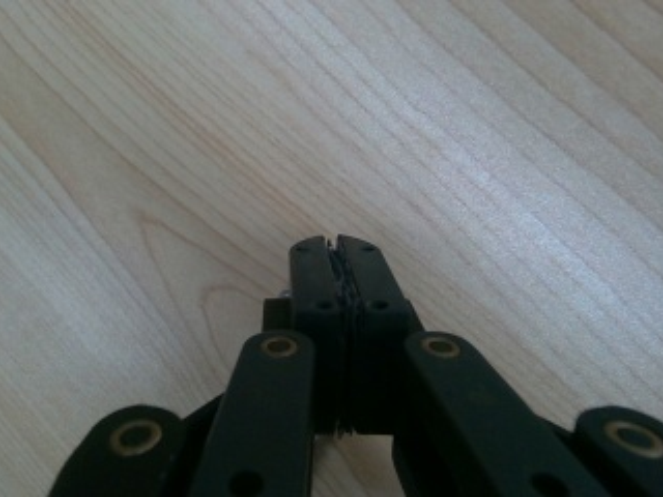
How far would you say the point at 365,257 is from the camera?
9.7 cm

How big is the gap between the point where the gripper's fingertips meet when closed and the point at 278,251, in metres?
0.02

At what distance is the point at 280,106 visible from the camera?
12.5cm

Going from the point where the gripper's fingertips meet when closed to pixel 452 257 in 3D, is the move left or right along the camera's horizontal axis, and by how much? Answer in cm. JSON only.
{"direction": "right", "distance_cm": 3.3}

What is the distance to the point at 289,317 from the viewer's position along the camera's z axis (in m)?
0.09

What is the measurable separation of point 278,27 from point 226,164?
0.134 feet

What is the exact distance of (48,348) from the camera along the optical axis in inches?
5.10

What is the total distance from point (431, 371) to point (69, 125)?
0.12 m

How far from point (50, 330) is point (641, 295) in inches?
6.44

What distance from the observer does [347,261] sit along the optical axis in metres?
0.10

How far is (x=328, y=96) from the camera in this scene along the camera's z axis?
0.406 ft

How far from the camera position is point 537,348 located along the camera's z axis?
121 millimetres

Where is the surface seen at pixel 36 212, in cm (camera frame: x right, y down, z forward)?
(-9.0, -1.1, 13.0)

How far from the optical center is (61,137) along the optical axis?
0.13 meters

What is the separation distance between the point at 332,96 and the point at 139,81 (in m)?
0.06

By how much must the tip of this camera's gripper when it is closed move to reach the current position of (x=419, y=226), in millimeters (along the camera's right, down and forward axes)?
(24, -12, 10)

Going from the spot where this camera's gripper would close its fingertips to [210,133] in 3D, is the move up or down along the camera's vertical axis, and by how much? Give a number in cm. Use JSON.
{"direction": "up", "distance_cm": 3.9}

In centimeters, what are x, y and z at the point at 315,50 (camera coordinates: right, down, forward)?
(-0.4, -5.5, 12.4)

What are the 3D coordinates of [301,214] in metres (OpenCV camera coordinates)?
(-0.008, -0.009, 0.124)

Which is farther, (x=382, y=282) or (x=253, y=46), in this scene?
(x=253, y=46)

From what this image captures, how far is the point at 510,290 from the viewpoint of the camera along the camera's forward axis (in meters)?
0.12

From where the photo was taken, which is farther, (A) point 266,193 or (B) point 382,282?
(A) point 266,193

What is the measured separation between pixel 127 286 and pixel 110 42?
73 millimetres

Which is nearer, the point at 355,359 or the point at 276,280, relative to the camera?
the point at 355,359
